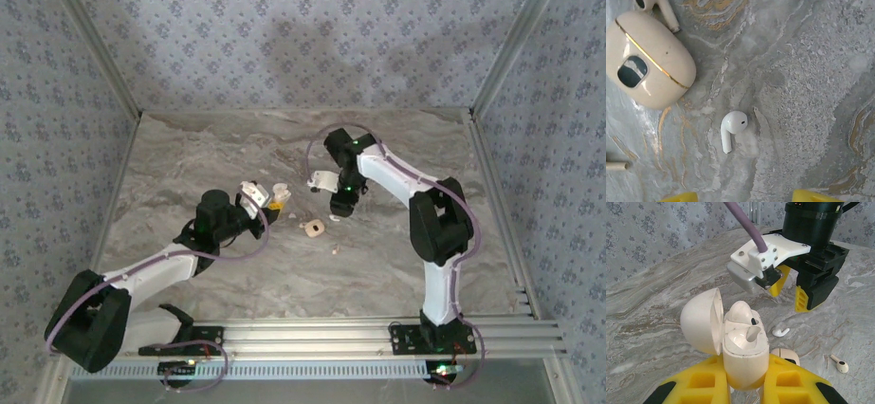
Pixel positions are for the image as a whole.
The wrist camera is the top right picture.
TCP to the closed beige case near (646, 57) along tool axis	46 mm
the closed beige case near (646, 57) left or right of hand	left
